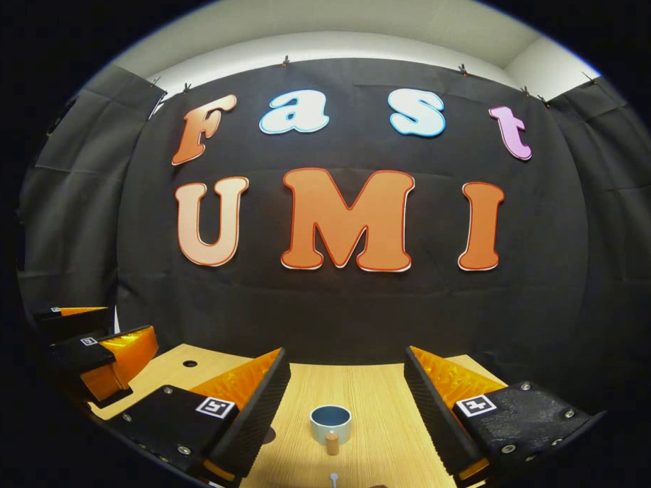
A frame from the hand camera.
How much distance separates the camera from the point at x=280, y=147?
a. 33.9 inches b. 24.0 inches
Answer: b
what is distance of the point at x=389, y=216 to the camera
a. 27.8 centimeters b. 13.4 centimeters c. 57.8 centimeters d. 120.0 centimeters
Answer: c
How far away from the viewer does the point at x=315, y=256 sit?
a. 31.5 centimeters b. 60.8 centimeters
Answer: b
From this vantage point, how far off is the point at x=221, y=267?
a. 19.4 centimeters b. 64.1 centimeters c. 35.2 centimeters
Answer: b
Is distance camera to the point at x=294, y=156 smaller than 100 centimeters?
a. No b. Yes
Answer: b
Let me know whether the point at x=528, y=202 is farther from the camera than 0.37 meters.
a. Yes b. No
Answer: a
